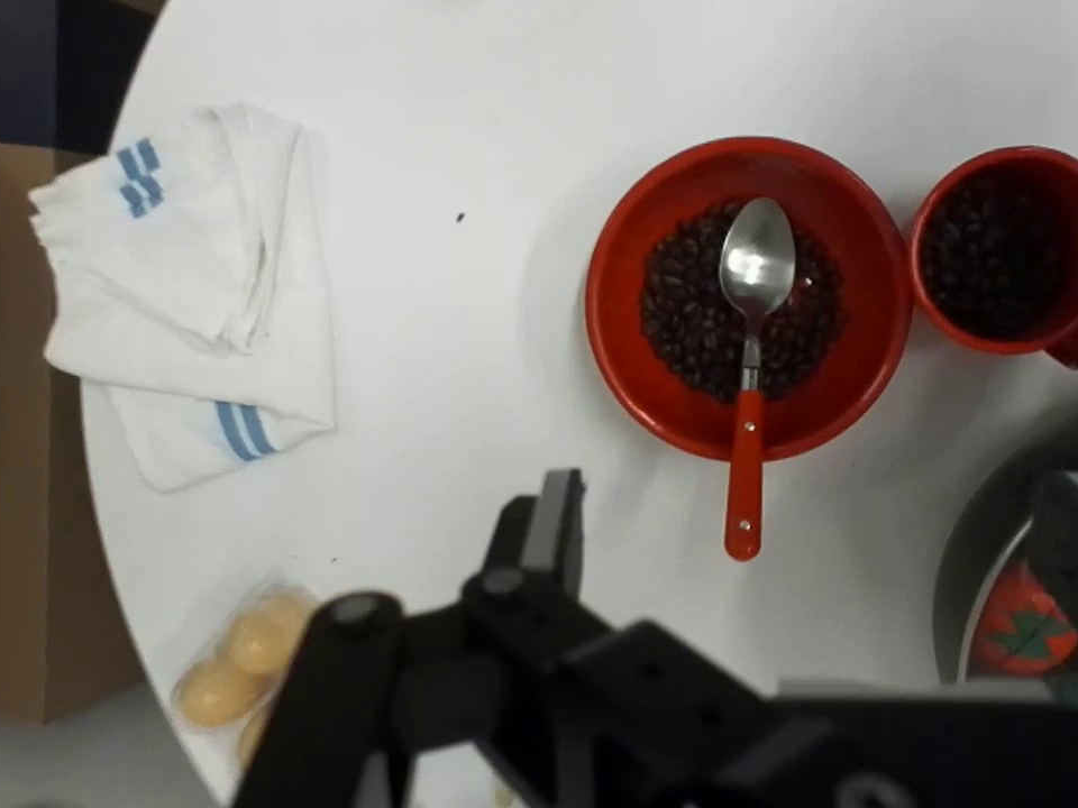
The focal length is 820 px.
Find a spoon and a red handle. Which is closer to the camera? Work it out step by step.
Spoon: at (755, 271), depth ~ 44.6 cm
Red handle: at (745, 467), depth ~ 39.9 cm
Depths: 39.9 < 44.6
Closer: red handle
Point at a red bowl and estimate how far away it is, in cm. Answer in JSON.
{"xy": [740, 166], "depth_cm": 42.5}
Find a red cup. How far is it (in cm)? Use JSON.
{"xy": [1049, 170], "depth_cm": 37.1}
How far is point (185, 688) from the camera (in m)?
0.53
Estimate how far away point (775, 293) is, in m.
0.45
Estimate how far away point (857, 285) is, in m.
0.44
